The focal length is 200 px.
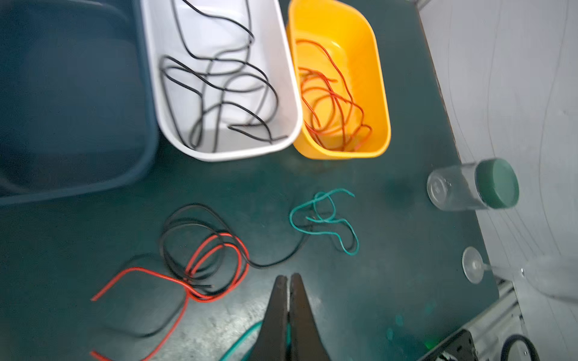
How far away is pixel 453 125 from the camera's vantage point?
0.55 metres

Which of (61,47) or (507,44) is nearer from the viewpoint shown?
(61,47)

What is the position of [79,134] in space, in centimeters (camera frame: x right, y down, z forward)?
(-23.2, -4.2, 22.7)

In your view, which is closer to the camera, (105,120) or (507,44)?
(105,120)

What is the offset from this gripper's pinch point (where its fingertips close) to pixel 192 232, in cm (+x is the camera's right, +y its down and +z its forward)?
(-11.6, 1.9, 16.1)

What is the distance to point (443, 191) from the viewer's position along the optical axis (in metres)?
0.39

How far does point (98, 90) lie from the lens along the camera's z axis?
0.24m

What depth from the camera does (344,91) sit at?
38.5cm

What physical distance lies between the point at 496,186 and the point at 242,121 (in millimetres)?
414

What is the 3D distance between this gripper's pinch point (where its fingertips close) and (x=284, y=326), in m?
0.02

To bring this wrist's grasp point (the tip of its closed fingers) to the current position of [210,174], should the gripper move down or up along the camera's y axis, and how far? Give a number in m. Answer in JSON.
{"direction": "up", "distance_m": 0.051}

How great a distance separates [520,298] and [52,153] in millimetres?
892

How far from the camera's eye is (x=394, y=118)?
1.410 ft

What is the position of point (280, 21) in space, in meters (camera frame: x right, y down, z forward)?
(-0.006, -0.195, 0.276)

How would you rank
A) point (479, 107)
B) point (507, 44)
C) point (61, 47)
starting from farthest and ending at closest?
point (479, 107) → point (507, 44) → point (61, 47)

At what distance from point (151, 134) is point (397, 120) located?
443 millimetres

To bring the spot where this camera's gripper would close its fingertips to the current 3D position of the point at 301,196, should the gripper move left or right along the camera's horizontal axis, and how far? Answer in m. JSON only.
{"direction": "right", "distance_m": 0.027}

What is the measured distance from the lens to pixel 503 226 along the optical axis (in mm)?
478

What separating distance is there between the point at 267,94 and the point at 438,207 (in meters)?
0.40

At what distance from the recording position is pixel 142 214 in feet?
0.78

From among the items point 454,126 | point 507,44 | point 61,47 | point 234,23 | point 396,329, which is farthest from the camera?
point 454,126

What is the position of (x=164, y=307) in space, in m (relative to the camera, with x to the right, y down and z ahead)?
(-0.138, 0.144, 0.232)

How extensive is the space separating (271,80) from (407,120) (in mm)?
319

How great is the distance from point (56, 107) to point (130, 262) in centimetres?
18.1

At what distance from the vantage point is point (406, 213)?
394mm

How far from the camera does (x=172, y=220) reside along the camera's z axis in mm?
249
